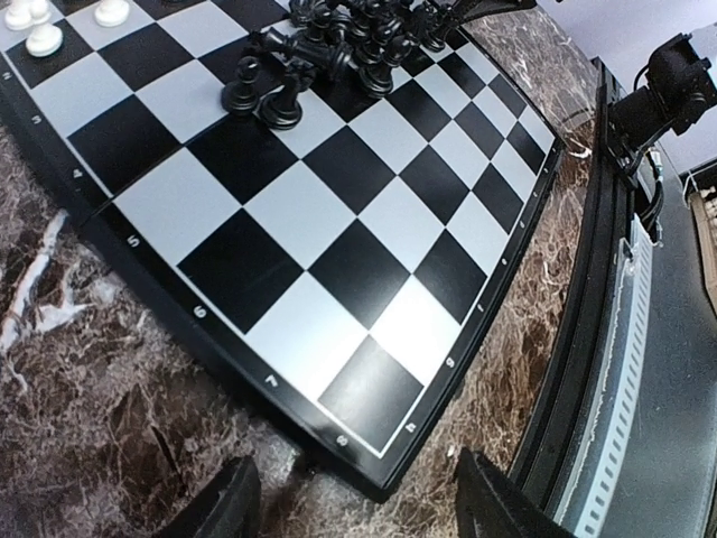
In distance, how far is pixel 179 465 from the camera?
11.1cm

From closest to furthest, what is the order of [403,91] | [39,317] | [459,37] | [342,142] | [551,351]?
[39,317] → [342,142] → [403,91] → [551,351] → [459,37]

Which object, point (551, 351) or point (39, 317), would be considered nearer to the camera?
point (39, 317)

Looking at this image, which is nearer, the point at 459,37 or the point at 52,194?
the point at 52,194

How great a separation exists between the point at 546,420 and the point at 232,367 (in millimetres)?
177

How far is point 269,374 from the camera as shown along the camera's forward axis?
0.386 feet

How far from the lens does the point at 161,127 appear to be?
0.403 feet

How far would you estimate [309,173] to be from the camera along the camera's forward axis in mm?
145

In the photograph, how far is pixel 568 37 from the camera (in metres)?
0.431

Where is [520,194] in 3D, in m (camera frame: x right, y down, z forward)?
(0.100, -0.044, 0.206)

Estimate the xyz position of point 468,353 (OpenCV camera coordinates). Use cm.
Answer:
(5.1, 3.5, 15.6)

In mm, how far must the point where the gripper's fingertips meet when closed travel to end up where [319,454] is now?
33

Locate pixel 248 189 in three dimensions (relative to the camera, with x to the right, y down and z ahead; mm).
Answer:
(-36, -29, 132)

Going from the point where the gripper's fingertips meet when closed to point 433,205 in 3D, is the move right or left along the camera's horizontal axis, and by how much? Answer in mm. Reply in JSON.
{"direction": "right", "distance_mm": 35}

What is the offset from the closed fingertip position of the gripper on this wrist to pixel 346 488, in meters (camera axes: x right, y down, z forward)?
(-0.003, 0.030, 0.041)

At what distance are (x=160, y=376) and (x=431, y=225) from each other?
0.407 ft

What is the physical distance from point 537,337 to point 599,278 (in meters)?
0.106

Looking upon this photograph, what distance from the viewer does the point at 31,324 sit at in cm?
10.0

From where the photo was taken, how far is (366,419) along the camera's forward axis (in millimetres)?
128

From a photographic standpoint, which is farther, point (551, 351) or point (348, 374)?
point (551, 351)

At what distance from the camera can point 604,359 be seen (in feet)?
0.751

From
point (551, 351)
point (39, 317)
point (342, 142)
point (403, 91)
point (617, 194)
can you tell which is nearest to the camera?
point (39, 317)

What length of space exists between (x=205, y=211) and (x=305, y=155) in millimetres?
46

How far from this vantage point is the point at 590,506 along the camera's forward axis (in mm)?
188

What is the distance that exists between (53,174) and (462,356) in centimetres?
17.1

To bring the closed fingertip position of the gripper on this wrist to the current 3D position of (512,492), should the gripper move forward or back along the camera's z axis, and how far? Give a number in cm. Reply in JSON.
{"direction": "back", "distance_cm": 2.7}

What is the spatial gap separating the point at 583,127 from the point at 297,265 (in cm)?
35.7
